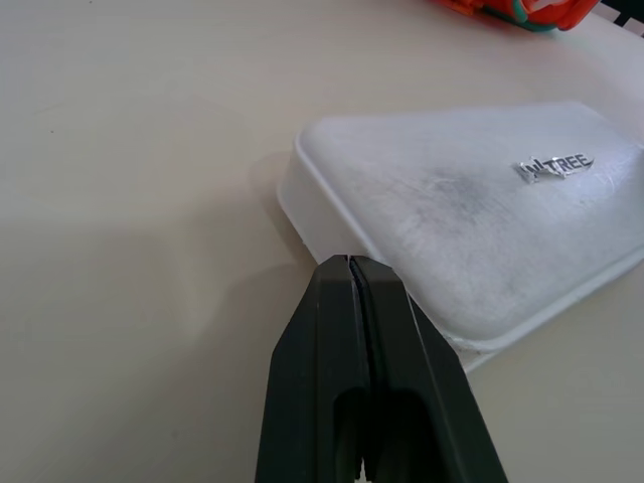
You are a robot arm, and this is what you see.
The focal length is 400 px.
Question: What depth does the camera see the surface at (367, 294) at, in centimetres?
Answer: 7.3 cm.

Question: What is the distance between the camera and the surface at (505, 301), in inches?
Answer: 3.9 in.

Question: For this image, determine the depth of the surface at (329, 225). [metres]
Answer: 0.115 m.

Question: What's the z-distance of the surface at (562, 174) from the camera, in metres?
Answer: 0.153 m.

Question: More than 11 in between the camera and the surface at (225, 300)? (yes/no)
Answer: No.

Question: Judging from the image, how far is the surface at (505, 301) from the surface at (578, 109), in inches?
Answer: 6.8 in.

